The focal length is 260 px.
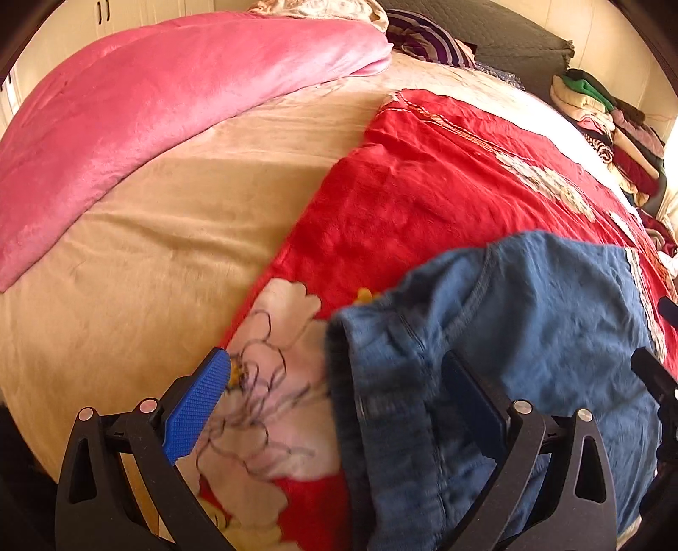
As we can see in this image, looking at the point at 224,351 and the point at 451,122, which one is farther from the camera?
the point at 451,122

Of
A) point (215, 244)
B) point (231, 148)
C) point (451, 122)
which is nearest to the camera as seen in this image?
point (215, 244)

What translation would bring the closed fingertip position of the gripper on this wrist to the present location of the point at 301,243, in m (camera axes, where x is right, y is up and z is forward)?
(-0.023, 0.059, 0.037)

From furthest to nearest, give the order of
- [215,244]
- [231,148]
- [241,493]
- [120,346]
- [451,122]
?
[451,122] → [231,148] → [215,244] → [120,346] → [241,493]

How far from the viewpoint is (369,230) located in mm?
168

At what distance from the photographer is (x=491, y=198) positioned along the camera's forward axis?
7.44 inches

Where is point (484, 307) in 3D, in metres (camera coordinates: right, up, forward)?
(0.086, -0.016, 0.133)

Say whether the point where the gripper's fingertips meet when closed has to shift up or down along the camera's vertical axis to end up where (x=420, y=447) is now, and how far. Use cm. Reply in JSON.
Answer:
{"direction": "down", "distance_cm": 4.0}

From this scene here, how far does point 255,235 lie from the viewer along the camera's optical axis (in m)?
0.19

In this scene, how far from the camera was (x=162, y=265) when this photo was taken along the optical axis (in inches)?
6.68

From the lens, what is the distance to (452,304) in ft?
0.43

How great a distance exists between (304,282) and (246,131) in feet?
0.85

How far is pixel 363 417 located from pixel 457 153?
0.914 ft

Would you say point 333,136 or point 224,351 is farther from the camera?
point 333,136

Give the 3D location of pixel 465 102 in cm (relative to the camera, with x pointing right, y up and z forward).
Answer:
(26.6, 36.6, 39.7)

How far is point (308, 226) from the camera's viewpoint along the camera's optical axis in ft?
0.56

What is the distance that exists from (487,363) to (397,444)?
2.39 inches

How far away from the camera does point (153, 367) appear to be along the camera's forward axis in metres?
0.13

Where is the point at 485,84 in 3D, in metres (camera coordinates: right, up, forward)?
(0.624, 0.817, 0.721)

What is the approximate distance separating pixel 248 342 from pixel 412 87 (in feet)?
2.09

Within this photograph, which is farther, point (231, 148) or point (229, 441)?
point (231, 148)

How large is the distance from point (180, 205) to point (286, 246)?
12.4cm

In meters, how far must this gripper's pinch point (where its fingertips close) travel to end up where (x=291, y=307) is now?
0.04

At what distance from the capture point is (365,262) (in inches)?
6.25

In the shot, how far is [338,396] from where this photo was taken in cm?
11.5

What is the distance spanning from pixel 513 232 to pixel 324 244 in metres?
0.16

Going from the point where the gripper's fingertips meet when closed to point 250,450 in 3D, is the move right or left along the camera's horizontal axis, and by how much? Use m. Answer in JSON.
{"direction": "left", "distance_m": 0.039}
